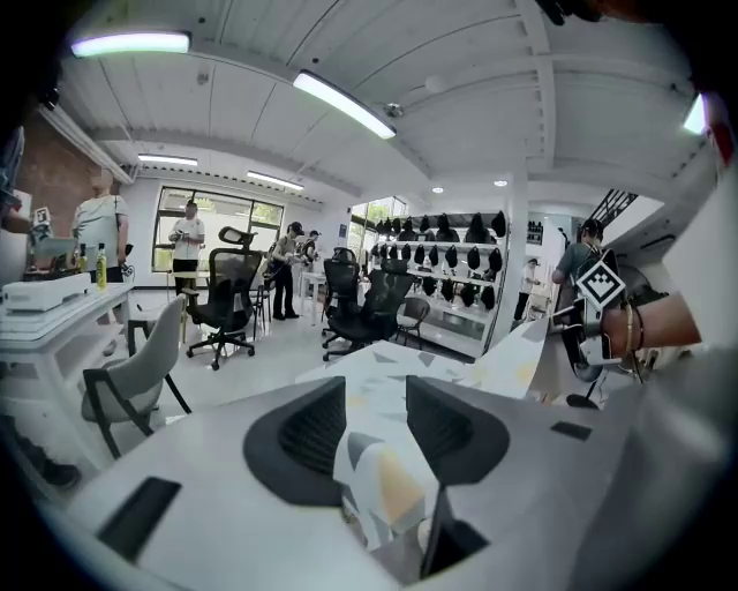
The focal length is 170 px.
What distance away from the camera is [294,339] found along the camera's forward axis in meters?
1.987

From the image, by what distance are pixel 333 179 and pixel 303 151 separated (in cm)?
100.4

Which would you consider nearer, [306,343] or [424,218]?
[306,343]

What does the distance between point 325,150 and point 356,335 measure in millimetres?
2925

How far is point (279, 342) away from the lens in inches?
72.44

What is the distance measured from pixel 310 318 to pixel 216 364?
5.939 feet

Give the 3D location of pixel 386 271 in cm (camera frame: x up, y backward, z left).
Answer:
(21.2, -183.0, -15.6)

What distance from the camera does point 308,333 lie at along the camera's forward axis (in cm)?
225.4

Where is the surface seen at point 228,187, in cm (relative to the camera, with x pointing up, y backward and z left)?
(255.6, -316.2, 351.1)

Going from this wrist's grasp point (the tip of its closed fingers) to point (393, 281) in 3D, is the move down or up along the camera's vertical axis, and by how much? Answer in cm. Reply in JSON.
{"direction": "up", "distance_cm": 16.1}

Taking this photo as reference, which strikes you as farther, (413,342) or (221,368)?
(413,342)

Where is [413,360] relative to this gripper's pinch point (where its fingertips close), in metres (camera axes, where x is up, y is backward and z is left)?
(-0.194, -0.480, -0.139)

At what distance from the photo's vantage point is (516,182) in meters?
1.705

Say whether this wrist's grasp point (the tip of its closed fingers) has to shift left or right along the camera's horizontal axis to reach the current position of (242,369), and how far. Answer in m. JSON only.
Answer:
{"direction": "left", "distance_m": 1.121}

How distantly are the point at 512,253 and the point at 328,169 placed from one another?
136.81 inches

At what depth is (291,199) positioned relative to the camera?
13.442 ft

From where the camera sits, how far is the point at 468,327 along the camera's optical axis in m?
2.481

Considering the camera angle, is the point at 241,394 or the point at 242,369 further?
the point at 242,369

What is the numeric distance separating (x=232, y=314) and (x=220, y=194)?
4100 mm

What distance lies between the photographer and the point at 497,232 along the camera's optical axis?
159.1cm

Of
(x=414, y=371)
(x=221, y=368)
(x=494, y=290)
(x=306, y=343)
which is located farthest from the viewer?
(x=306, y=343)

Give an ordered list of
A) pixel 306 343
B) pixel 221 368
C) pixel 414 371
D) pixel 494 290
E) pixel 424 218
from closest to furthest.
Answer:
pixel 414 371 < pixel 221 368 < pixel 494 290 < pixel 306 343 < pixel 424 218

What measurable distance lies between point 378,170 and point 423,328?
2.916 meters

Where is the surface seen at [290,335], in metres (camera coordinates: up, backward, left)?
(-0.560, -2.076, 1.054)

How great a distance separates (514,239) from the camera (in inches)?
71.48

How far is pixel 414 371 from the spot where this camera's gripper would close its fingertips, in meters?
0.471

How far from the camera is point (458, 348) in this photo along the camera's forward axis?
194.5cm
